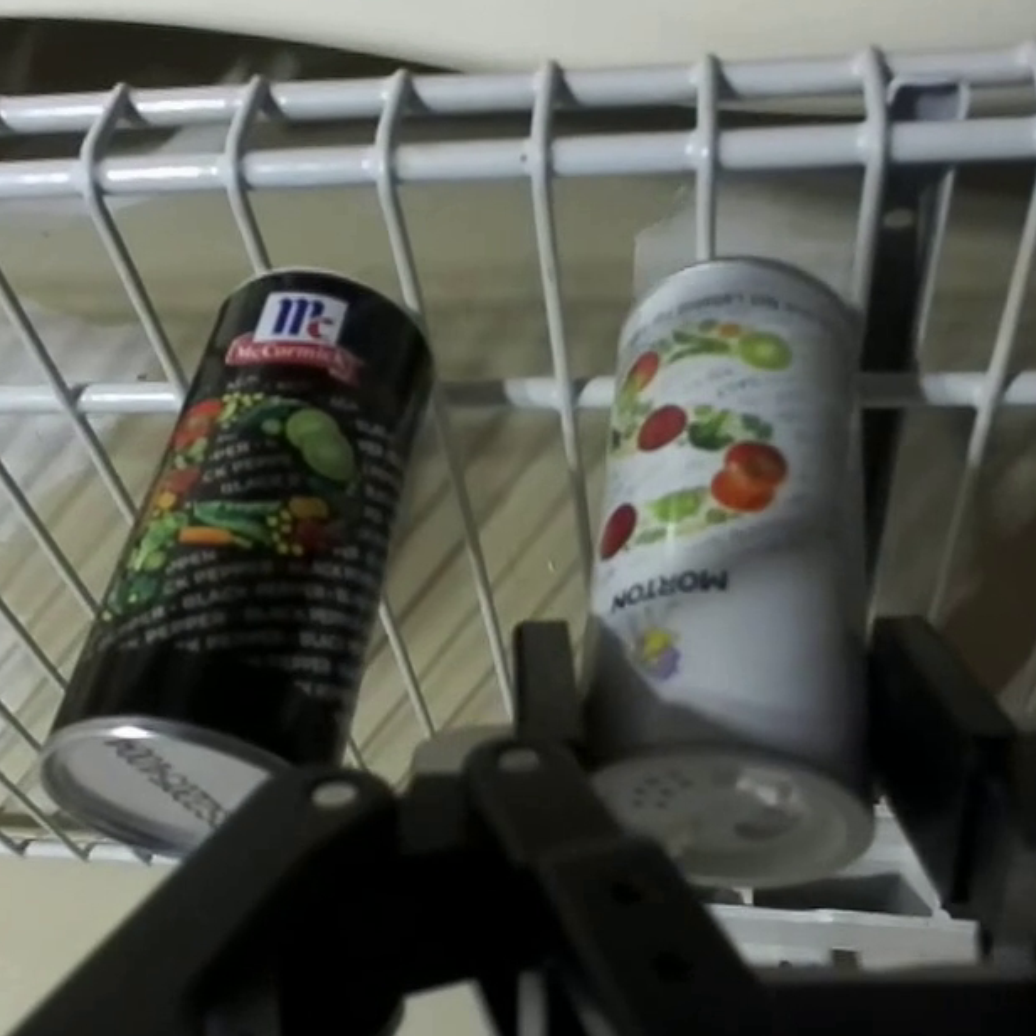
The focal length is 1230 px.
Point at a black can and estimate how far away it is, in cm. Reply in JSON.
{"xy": [216, 680], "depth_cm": 16.5}
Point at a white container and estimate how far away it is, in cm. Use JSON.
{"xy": [724, 688], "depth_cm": 15.3}
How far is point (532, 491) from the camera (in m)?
0.268
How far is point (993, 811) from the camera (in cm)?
12.7
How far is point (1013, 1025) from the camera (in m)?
0.091
